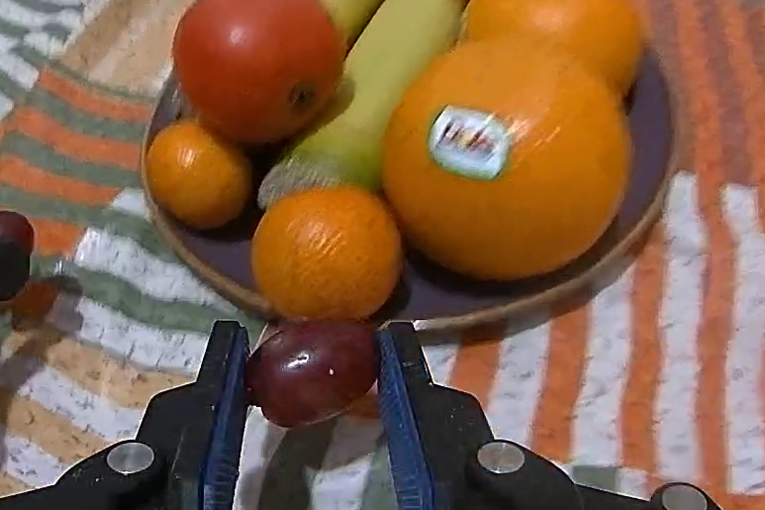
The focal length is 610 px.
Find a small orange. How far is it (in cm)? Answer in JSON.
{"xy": [327, 247], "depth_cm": 14.2}
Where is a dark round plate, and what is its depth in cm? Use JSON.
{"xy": [431, 296], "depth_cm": 15.7}
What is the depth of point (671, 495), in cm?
6.4
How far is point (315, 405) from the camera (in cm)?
11.1
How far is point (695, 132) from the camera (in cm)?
18.9
